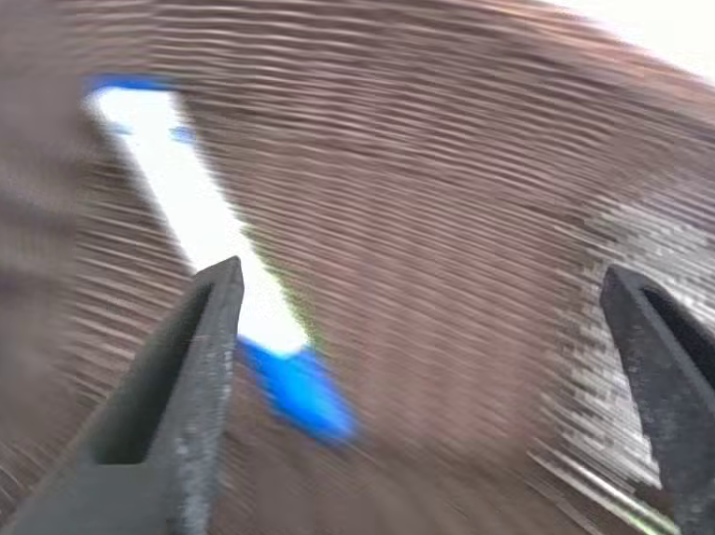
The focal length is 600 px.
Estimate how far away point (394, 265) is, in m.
0.280
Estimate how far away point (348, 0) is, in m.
0.196
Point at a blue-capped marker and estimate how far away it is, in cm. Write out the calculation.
Location: (133, 102)
Edges: (119, 76), (342, 442)
Size in the image = √((342 − 119)² + (442 − 76)²) = 429 px
Physical size ≈ 17.5 cm
Depth = focal length × physical size / size in the image = 600 × 17.5 / 429 = 24.5 cm
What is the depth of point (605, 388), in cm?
29.0
